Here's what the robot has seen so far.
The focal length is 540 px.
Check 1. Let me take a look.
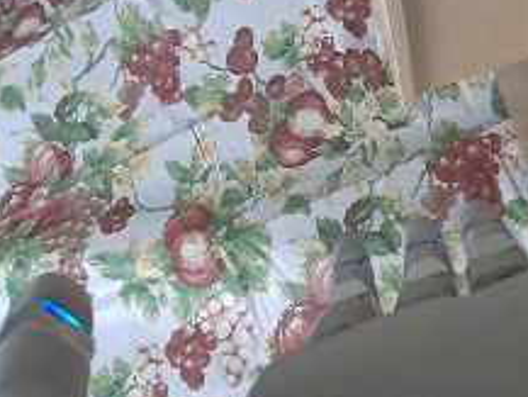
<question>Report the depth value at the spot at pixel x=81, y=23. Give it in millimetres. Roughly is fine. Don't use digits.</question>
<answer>seven hundred thirty-three millimetres</answer>
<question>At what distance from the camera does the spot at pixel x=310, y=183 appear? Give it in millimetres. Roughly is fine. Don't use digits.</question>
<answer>six hundred thirteen millimetres</answer>
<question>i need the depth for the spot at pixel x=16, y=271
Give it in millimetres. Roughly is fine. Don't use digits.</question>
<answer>six hundred eighty-nine millimetres</answer>
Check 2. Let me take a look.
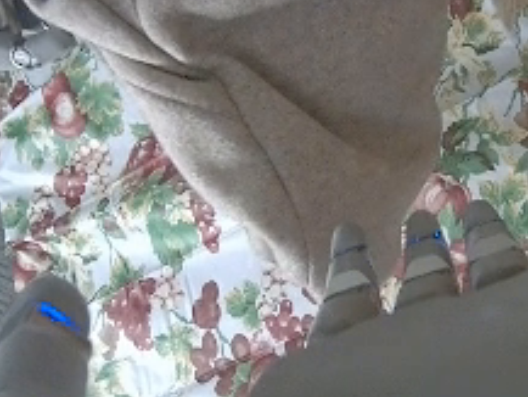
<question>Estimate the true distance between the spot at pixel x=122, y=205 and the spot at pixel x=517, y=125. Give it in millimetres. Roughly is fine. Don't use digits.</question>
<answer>five hundred twenty-eight millimetres</answer>
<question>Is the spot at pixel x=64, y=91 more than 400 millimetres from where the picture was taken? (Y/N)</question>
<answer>Y</answer>
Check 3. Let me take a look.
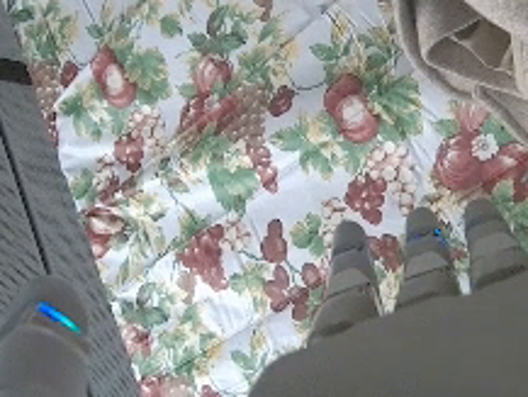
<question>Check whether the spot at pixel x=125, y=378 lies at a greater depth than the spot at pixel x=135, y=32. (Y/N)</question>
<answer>Y</answer>
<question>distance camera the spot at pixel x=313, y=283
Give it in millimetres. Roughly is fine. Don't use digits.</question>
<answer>seven hundred forty-one millimetres</answer>
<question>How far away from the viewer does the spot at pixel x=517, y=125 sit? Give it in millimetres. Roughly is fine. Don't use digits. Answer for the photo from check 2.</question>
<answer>five hundred seventy-two millimetres</answer>
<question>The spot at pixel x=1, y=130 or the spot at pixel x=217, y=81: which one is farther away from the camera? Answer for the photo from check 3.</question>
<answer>the spot at pixel x=1, y=130</answer>
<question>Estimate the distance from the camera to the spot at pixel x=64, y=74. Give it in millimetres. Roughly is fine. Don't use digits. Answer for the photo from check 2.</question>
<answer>eight hundred sixty-two millimetres</answer>
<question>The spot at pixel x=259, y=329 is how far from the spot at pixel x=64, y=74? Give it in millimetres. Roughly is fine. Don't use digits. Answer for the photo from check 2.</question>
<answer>four hundred sixty-nine millimetres</answer>
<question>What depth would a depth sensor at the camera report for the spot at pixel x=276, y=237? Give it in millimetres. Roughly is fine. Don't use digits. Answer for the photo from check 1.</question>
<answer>five hundred ninety-one millimetres</answer>
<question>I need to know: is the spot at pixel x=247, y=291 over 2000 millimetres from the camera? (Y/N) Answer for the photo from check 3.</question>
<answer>N</answer>
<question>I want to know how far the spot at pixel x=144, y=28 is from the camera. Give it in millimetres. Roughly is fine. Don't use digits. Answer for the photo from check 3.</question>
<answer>eight hundred sixty-two millimetres</answer>
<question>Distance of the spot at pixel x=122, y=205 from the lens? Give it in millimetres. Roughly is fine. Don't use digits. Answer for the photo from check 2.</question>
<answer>seven hundred eighty-seven millimetres</answer>
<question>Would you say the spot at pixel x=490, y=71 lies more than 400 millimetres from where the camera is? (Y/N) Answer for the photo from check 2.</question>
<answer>Y</answer>
